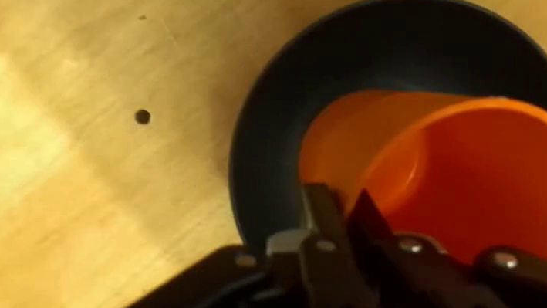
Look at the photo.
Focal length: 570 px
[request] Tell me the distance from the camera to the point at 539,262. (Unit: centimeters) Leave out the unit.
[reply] 12.3
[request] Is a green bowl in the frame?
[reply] no
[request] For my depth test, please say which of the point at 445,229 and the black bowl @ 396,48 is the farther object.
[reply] black bowl @ 396,48
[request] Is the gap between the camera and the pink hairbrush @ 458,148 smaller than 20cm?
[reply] no pink hairbrush visible
